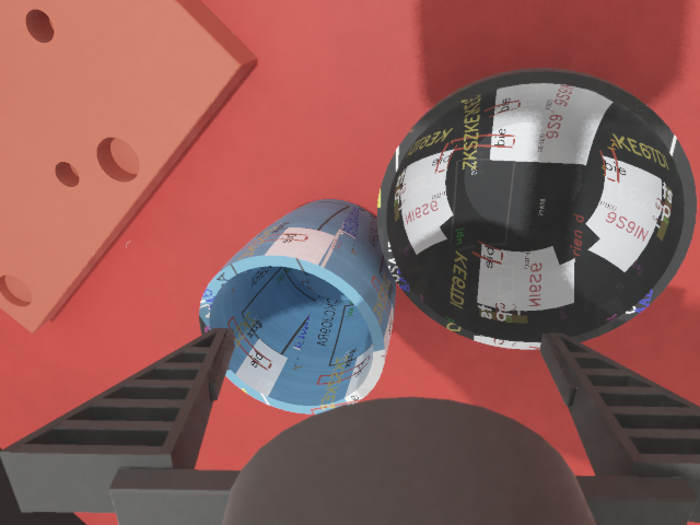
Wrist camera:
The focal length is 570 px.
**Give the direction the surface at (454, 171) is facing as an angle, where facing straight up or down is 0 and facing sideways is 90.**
~42 deg

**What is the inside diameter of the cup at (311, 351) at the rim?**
~5.8 centimeters

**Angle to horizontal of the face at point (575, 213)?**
~42 deg

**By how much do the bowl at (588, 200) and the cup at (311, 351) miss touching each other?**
~0.6 centimeters

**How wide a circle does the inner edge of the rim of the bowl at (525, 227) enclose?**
~8.4 centimeters

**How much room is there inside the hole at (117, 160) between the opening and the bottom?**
~0.9 centimeters

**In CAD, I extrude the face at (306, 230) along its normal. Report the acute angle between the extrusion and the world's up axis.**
~86 deg

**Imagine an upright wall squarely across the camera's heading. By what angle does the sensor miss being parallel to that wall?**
~58 deg

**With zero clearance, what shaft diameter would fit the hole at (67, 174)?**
~1.1 centimeters

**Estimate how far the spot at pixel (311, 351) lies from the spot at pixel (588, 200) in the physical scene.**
~11.9 centimeters

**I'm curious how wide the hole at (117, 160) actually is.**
~1.9 centimeters

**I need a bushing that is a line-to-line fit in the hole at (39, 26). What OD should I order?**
~1.2 centimeters

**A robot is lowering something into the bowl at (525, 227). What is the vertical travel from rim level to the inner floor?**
~4.1 centimeters

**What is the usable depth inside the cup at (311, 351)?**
~6.0 centimeters

